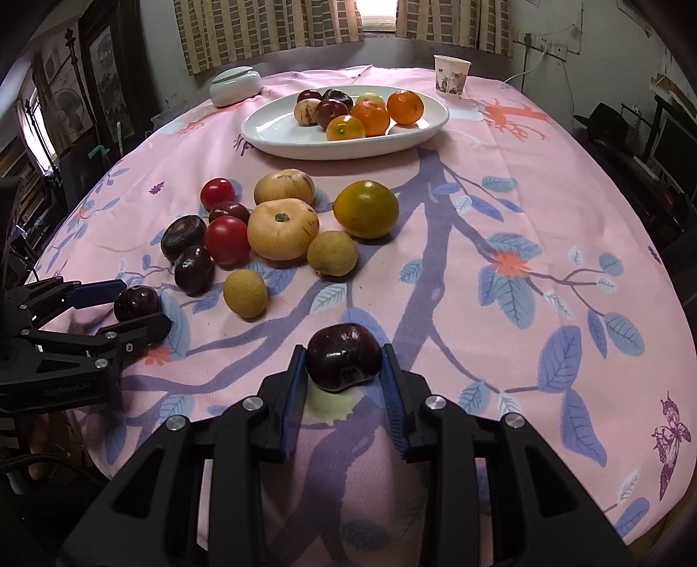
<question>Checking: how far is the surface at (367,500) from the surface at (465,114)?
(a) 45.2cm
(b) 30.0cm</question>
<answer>(a)</answer>
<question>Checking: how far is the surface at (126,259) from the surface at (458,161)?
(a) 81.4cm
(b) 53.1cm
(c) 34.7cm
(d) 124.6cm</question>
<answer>(c)</answer>
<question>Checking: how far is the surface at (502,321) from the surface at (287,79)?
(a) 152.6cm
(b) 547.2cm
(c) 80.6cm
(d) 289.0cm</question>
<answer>(c)</answer>
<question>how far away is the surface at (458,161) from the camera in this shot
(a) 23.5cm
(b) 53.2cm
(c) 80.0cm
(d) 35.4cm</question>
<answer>(a)</answer>
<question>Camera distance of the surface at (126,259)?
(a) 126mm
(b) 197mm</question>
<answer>(b)</answer>
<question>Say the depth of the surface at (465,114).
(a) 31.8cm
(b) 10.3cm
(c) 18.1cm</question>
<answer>(a)</answer>
